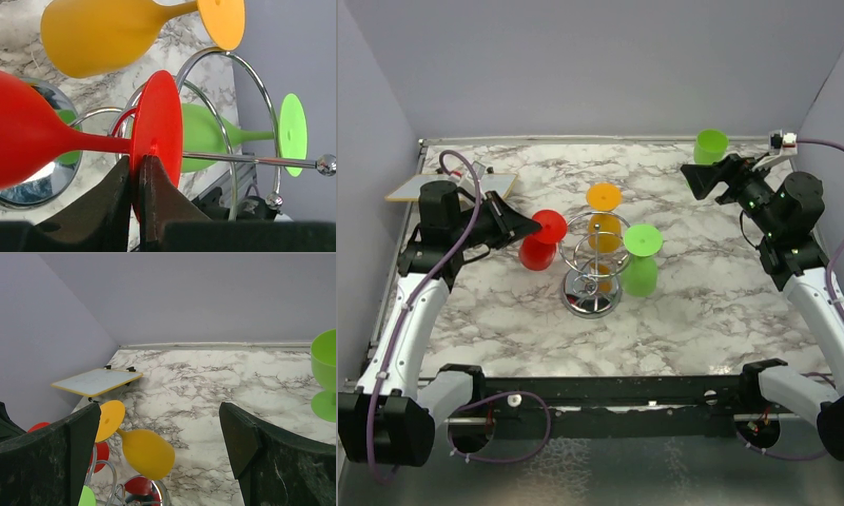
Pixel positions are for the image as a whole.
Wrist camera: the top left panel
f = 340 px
Looking at the rack at (x=245, y=159) and the surface at (x=299, y=169), the one further back is the surface at (x=299, y=169).
A string stretched from the surface at (x=299, y=169) to the rack at (x=245, y=159) would measure nine centimetres.
From the viewpoint of this photo, the surface at (x=79, y=181) is forty-four centimetres away.
The surface at (x=197, y=234) lies at a distance from the surface at (x=306, y=5) of about eighty-five centimetres.
By my estimate, the surface at (x=306, y=5) is seventy-seven centimetres from the camera.
Taking the surface at (x=197, y=234) as the reference, the surface at (x=18, y=3) is farther away by thirty-three centimetres.
